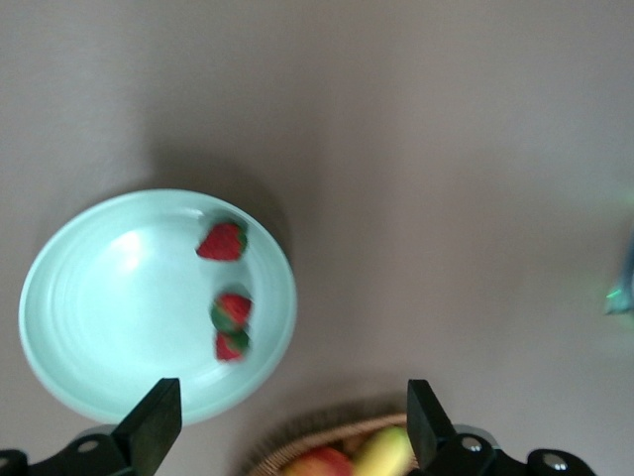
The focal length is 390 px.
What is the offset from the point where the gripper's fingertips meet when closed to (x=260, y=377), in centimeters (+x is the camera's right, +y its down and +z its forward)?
(-4.3, 5.9, 17.9)

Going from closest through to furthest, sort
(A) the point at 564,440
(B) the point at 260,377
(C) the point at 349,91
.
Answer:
1. (C) the point at 349,91
2. (B) the point at 260,377
3. (A) the point at 564,440

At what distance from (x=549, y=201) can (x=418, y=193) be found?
0.178 metres

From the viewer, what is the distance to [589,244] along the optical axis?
1.573 feet

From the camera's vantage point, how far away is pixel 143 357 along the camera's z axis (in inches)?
12.62

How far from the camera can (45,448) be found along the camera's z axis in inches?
12.63

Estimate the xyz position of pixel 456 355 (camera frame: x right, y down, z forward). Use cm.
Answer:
(16.1, 13.4, 45.2)

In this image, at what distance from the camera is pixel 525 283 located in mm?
459

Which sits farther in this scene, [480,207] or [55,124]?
[480,207]

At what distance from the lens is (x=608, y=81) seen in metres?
0.416

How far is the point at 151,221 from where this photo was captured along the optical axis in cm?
29.1

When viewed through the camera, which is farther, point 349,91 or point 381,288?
point 381,288

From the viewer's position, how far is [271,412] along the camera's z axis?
0.384 metres

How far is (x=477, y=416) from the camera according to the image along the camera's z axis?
49.7 cm

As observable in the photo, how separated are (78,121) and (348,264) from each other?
0.800ft

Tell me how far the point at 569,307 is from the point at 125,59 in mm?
561

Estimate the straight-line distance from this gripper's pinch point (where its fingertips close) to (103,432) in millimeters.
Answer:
76

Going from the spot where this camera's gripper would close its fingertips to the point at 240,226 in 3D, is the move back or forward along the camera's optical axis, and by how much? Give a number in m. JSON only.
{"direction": "forward", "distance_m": 0.142}

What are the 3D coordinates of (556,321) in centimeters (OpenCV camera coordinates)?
(30.9, 10.4, 49.8)

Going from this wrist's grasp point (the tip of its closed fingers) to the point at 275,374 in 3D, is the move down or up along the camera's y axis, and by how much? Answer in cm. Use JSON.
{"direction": "down", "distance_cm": 6.7}

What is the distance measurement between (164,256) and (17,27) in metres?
0.172

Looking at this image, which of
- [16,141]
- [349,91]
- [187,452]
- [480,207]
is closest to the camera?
[16,141]

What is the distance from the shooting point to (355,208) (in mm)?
354

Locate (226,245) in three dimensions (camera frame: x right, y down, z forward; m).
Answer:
(-0.071, 0.002, 0.292)

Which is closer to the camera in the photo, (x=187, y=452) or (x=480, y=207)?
(x=187, y=452)

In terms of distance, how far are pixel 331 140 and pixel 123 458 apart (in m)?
0.277

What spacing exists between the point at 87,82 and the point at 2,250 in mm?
133
